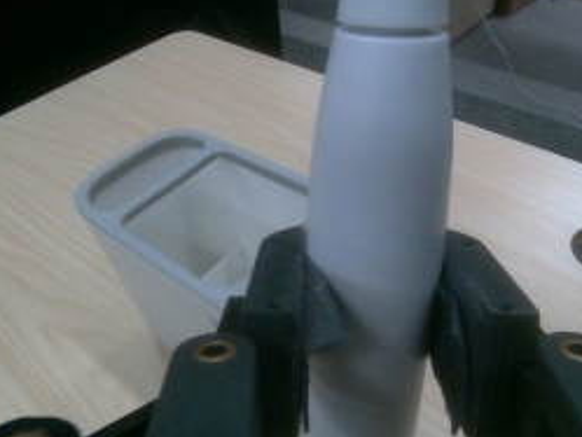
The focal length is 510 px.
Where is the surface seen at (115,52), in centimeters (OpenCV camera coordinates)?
(-38.4, -36.6, 115.2)

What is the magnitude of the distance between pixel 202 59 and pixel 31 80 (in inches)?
23.29

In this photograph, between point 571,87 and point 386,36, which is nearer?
point 386,36

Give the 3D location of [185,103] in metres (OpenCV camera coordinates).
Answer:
(-0.105, -0.116, 0.525)

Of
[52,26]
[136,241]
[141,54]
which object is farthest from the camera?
[52,26]

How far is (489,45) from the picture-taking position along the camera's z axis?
196.4 cm

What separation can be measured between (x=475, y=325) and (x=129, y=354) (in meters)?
0.281

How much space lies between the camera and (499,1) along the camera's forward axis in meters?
2.101

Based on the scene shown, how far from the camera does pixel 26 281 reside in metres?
0.368

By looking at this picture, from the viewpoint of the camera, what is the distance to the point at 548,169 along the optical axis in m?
0.404

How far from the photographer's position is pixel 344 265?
0.085m

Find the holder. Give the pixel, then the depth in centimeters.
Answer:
(176,218), 27.4 centimeters

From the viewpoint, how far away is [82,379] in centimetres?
30.7

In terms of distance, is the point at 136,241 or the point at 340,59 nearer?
the point at 340,59

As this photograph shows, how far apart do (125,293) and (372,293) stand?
29.8 cm

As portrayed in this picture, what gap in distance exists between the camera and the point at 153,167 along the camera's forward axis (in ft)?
0.917

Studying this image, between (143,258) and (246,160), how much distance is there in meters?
0.074

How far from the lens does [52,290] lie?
0.360 m
